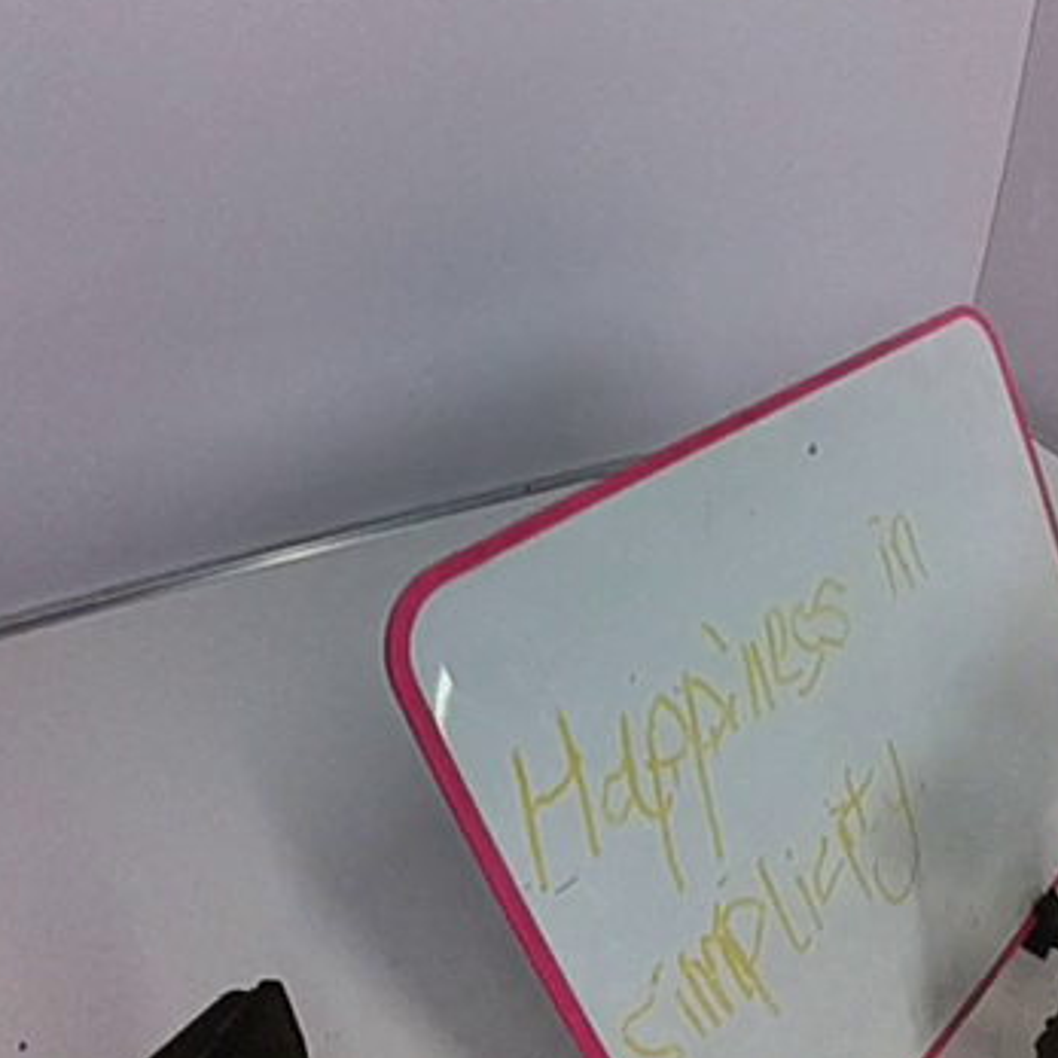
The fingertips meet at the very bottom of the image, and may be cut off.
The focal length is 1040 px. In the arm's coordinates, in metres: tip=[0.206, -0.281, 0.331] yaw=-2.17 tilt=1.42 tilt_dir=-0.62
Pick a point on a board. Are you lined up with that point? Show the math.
Board: pixel (757, 708)
Going straight down, the gripper lands: below the picture
Offset right in the picture ≈ 0.044 m
Offset up in the picture ≈ 0.201 m
Picture right, in the arm's axes = (cos(yaw), sin(yaw)) = (cos(-2.17), sin(-2.17)) = (-0.564, -0.826)
Picture up, in the arm's axes = (-sin(yaw), cos(yaw)) = (0.826, -0.564)
Move = offset right × picture right + offset up × picture up = 0.044 × (-0.564, -0.826) + 0.201 × (0.826, -0.564) = (0.141, -0.150) m
Target = tip + move = (0.206, -0.281) + (0.141, -0.150) = (0.347, -0.431) m
Distance to move = √(0.141² + (-0.150)²) = 0.206 m
Lined up (within 0.02 m)? 0.206 ≥ 0.02, so no
